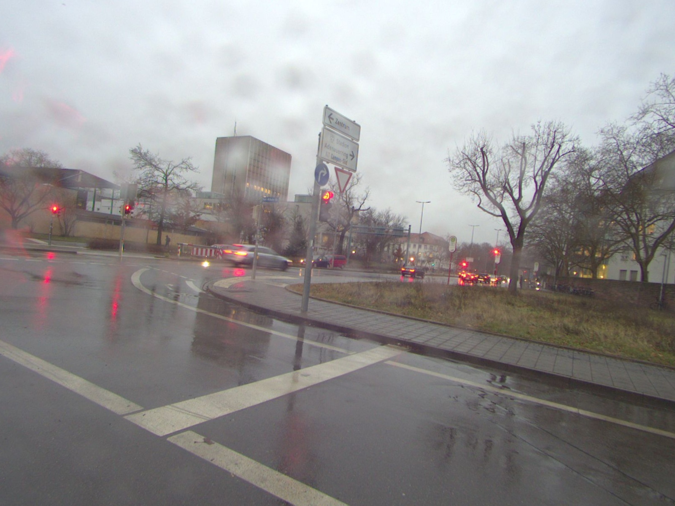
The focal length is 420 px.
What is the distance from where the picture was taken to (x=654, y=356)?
31.3ft

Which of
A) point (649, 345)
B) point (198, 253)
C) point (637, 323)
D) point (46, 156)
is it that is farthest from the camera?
point (46, 156)

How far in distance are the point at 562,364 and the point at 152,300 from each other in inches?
365

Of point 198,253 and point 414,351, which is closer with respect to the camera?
point 414,351

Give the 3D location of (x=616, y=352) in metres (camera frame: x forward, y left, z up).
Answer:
(9.60, -6.31, -2.18)

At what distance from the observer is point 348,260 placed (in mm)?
73820

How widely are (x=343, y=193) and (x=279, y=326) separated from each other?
4292 millimetres

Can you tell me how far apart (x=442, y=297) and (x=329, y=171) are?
648 cm

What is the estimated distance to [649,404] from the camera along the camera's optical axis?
21.7 feet

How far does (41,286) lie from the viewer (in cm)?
999

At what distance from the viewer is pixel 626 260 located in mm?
64824

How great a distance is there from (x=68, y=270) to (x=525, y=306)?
58.2ft

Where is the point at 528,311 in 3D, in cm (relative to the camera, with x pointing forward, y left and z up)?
(1482, -671, -198)

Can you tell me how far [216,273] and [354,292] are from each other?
62.3ft

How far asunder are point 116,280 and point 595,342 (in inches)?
541

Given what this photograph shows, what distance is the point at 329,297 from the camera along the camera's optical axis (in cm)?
1378

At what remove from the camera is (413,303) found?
13808 mm

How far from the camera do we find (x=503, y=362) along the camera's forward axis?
7.85 metres

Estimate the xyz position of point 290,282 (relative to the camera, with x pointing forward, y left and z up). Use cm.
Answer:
(1802, 207, -125)

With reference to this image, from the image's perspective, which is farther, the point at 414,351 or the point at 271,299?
the point at 271,299

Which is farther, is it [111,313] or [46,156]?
[46,156]

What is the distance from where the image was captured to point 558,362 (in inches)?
325

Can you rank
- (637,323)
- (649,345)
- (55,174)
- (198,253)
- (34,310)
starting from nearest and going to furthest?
(34,310)
(649,345)
(637,323)
(198,253)
(55,174)
